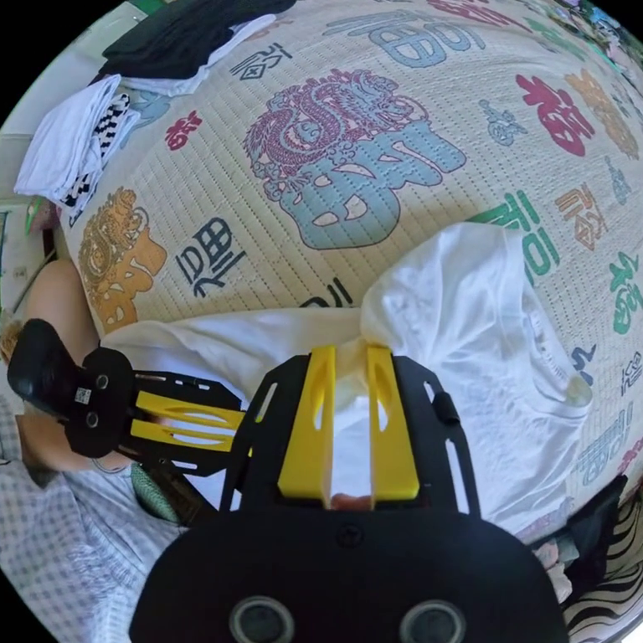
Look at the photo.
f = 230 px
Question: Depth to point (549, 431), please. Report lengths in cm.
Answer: 16.1

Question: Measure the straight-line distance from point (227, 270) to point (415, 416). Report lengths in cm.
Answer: 19.1

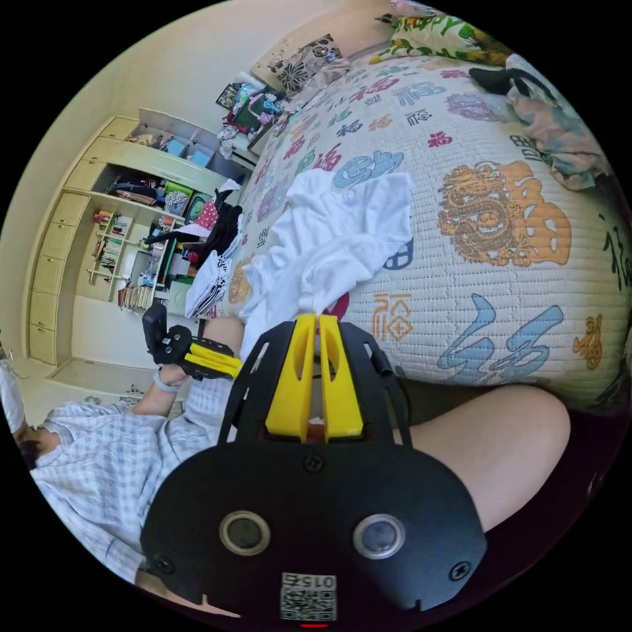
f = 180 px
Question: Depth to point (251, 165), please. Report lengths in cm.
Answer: 160.9

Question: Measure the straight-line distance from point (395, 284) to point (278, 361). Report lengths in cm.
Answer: 18.6

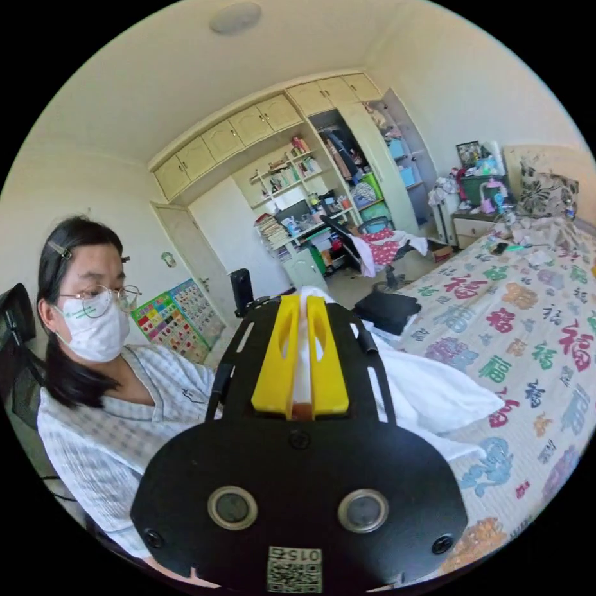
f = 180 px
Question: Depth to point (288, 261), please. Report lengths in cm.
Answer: 221.5

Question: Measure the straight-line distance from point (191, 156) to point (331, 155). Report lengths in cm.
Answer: 174.8

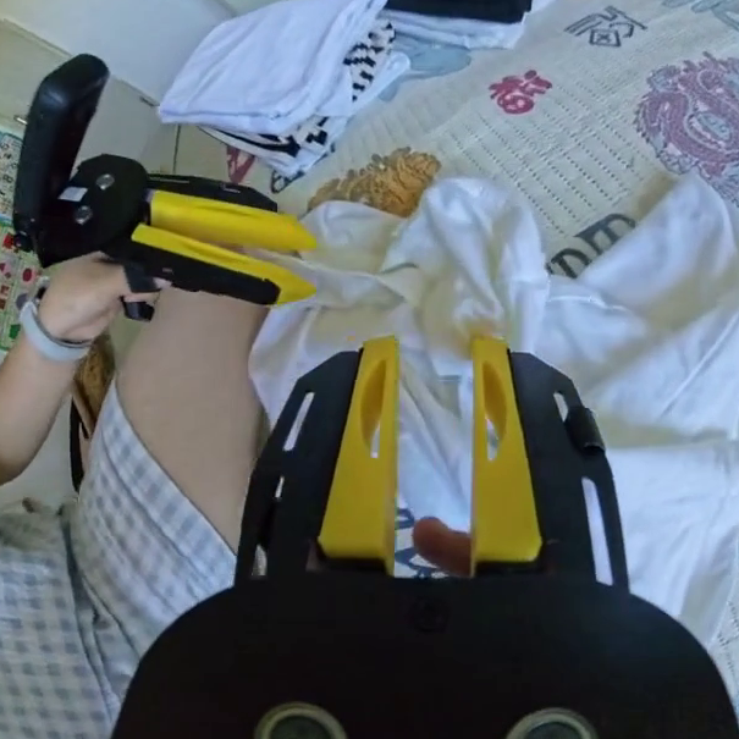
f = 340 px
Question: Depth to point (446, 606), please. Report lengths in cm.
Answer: 4.6

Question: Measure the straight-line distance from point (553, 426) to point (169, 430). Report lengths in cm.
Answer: 30.2

